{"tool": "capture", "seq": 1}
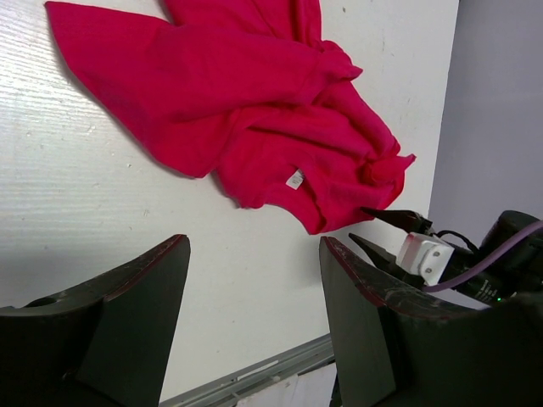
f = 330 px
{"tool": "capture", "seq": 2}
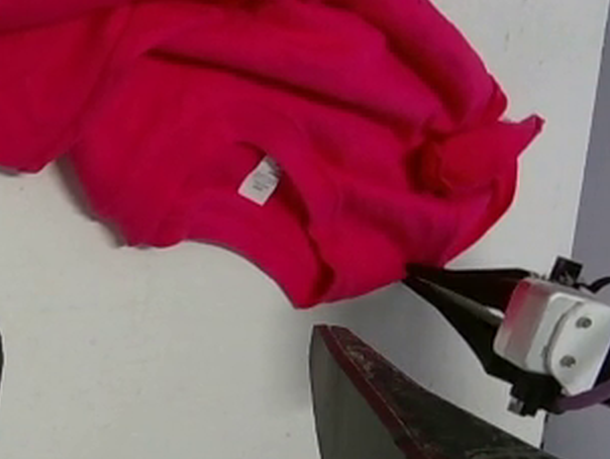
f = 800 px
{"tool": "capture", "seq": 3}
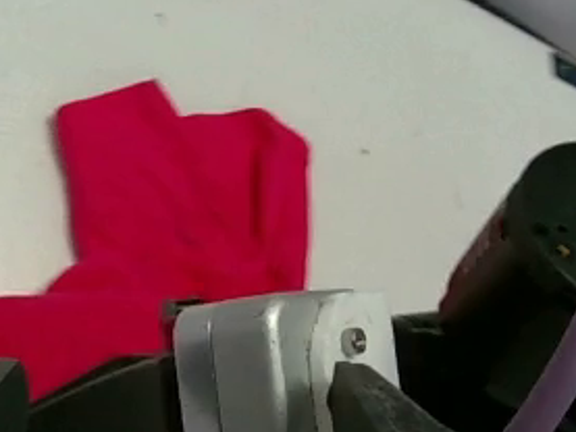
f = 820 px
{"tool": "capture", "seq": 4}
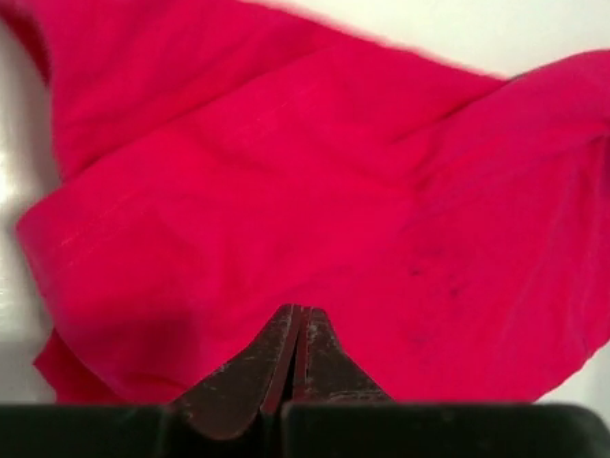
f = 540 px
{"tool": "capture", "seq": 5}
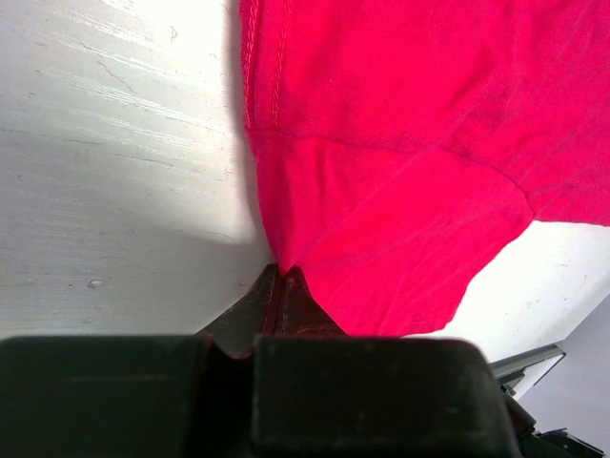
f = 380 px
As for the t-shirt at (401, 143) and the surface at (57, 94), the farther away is the t-shirt at (401, 143).
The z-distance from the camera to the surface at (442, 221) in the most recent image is 7.5 inches.
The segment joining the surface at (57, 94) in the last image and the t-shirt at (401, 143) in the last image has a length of 4.4 inches.
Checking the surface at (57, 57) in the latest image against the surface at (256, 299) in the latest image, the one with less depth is the surface at (57, 57) in the latest image.
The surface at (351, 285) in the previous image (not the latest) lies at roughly 11.5 inches from the camera.
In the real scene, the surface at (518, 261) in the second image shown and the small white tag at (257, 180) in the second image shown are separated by 13.8 inches, point to point.
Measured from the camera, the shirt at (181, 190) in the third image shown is 22.5 inches away.
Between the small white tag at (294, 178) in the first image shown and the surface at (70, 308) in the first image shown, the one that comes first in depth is the surface at (70, 308) in the first image shown.
